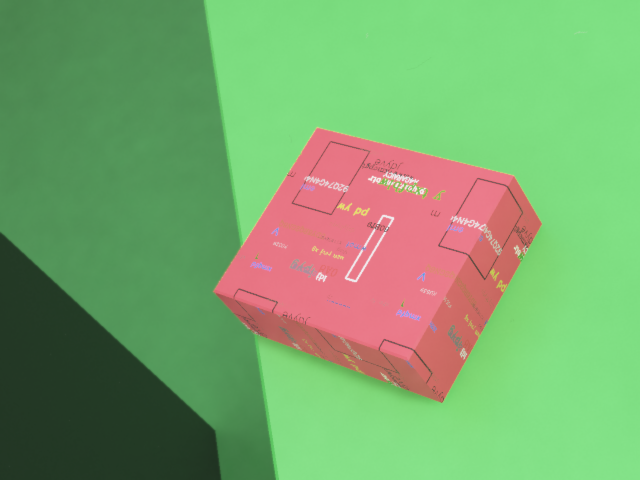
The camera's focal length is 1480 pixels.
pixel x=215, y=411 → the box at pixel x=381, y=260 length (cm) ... 101.4
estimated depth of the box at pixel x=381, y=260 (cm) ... 53.4
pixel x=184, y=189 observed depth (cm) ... 172.7
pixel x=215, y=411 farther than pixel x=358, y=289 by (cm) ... 99.4
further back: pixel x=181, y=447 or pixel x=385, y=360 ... pixel x=181, y=447
